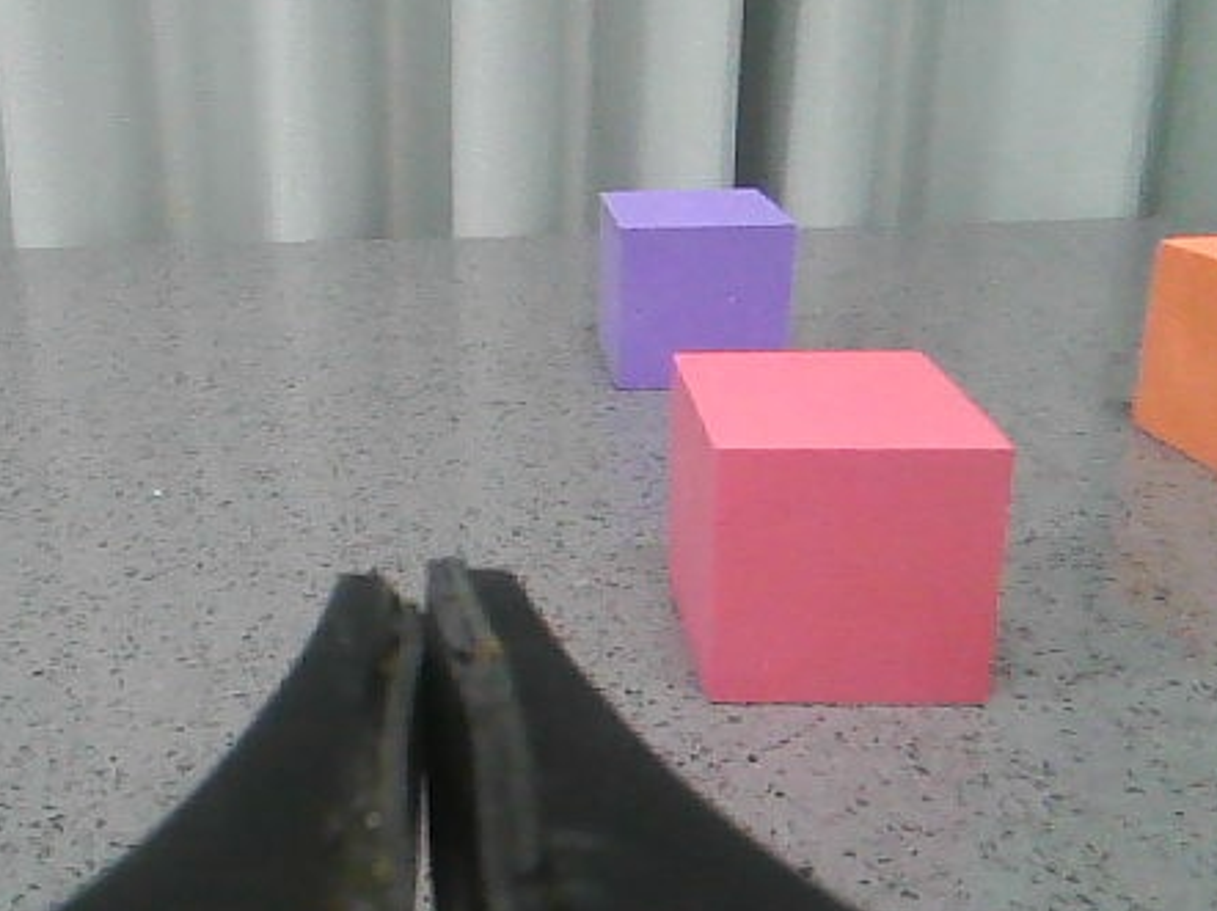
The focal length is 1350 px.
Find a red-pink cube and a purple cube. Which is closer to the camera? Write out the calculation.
Red-pink cube: pixel (841, 477), depth: about 27.8 cm
Purple cube: pixel (695, 262), depth: about 46.9 cm
Compare the depths: 27.8 < 46.9
Closer: red-pink cube
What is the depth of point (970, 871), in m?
0.24
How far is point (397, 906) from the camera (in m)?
0.07
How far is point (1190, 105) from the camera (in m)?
0.73
